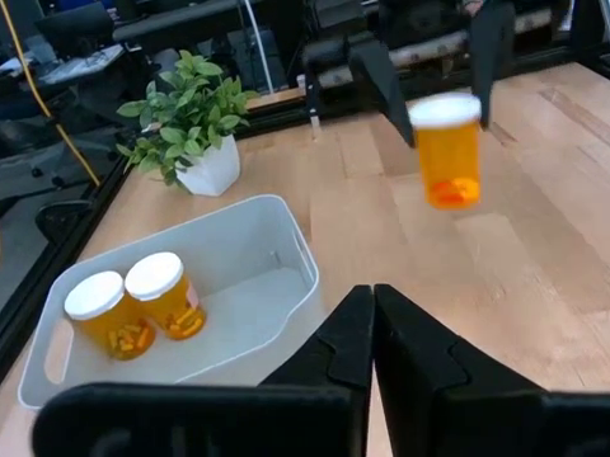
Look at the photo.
Comparing how far the cap seen at (445, 121) and the point at (148, 319) are from the camera, the nearer is the cap seen at (445, 121).
Comparing how far the point at (359, 102) and the point at (496, 363) are from the camera, the nearer is the point at (496, 363).
Comparing how far the point at (221, 358) and the point at (501, 406) are from the camera, the nearer is the point at (501, 406).
Comparing how far the point at (468, 146) and the point at (609, 253) are from the camera, the nearer is the point at (468, 146).
The distance from the point at (496, 363) to the cap seen at (445, 121) is 219 mm.
